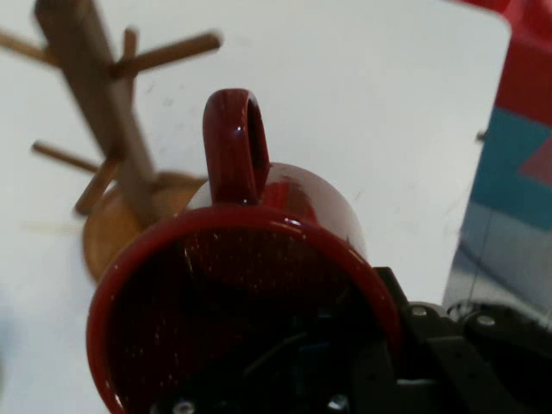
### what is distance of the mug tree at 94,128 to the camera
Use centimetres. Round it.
29

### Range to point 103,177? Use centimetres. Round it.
30

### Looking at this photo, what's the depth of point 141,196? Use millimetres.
376

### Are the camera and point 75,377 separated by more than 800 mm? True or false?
False.

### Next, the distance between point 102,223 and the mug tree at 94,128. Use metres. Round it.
0.23

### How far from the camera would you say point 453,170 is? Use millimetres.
559

